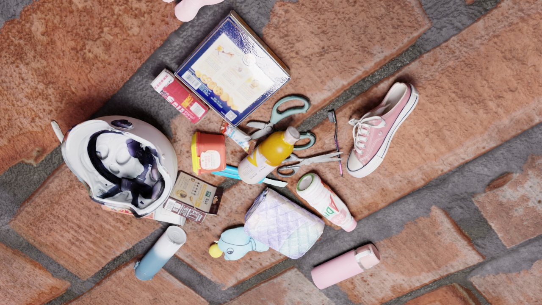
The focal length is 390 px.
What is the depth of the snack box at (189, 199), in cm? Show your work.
Edge pixels: (172, 189), (218, 208)
Actual span ≈ 12.7 cm
Span in the image = √((218 - 172)² + (208 - 189)²) = 50 px
Depth = focal length × actual span / span in the image = 390 × 12.7 / 50 = 99.1 cm
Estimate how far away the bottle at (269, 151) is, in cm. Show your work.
Edge pixels: (241, 180), (296, 129)
Actual span ≈ 17.5 cm
Span in the image = √((296 - 241)² + (180 - 129)²) = 75 px
Depth = focal length × actual span / span in the image = 390 × 17.5 / 75 = 91.0 cm
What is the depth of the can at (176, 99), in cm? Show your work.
Edge pixels: (157, 75), (203, 117)
Actual span ≈ 13.9 cm
Span in the image = √((203 - 157)² + (117 - 75)²) = 62 px
Depth = focal length × actual span / span in the image = 390 × 13.9 / 62 = 87.4 cm
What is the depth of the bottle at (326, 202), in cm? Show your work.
Edge pixels: (300, 178), (352, 230)
Actual span ≈ 19.0 cm
Span in the image = √((352 - 300)² + (230 - 178)²) = 74 px
Depth = focal length × actual span / span in the image = 390 × 19.0 / 74 = 100.1 cm
